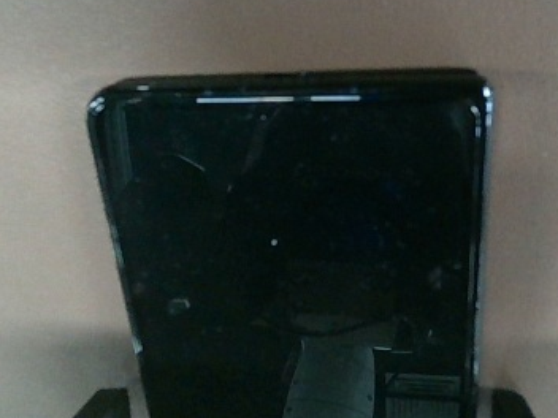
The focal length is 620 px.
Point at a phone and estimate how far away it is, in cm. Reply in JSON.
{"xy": [295, 212], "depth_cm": 11.4}
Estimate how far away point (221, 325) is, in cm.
12.5
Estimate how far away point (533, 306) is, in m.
0.13
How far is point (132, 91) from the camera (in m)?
0.11
